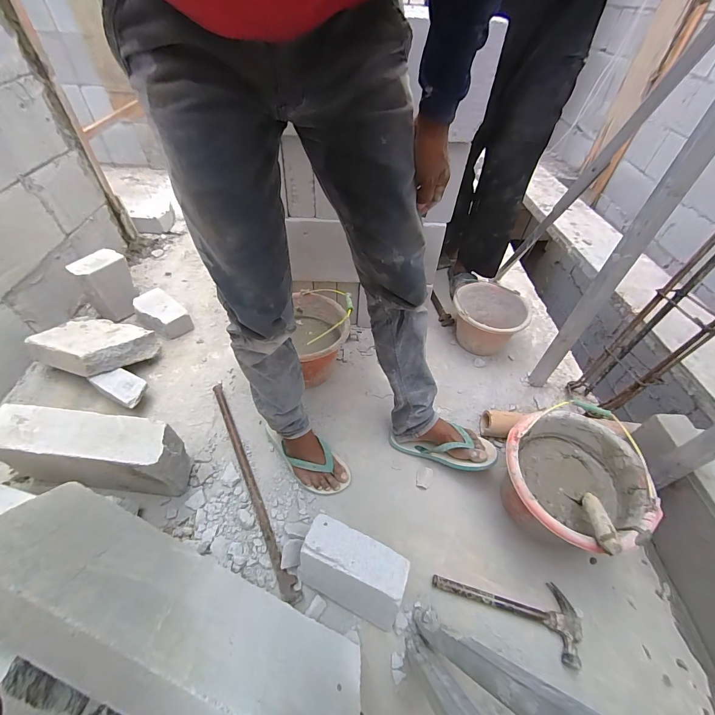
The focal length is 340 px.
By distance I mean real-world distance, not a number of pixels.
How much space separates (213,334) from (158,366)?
192mm

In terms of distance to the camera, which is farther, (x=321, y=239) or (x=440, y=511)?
(x=321, y=239)

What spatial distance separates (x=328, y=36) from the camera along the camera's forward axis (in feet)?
1.296

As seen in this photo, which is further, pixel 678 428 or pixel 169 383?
pixel 169 383

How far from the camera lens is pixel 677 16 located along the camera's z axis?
160.2cm

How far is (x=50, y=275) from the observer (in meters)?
1.057

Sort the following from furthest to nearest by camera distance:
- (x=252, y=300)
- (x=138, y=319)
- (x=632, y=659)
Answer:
(x=138, y=319)
(x=632, y=659)
(x=252, y=300)

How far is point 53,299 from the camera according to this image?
3.487ft

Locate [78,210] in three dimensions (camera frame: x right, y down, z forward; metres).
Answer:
(-0.963, -0.509, 1.172)

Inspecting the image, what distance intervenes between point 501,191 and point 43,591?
1.344 metres

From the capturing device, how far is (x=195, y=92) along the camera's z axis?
388 mm

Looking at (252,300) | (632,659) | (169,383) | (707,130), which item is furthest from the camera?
(169,383)

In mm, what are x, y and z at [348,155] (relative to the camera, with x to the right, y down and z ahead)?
(-13, -293, 493)

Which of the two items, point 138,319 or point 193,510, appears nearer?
point 193,510

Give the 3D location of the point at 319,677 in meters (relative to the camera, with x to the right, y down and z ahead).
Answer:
(-0.058, 0.492, 0.522)

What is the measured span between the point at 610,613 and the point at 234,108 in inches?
42.25

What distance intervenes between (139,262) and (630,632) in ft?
6.097

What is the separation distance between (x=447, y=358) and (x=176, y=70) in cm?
96.3

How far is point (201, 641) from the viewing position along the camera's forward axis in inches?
18.64

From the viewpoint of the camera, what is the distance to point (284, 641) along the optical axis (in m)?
0.548

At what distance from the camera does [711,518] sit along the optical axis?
64.3 centimetres

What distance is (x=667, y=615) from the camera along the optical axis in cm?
67.8

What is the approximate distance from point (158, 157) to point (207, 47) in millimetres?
1443
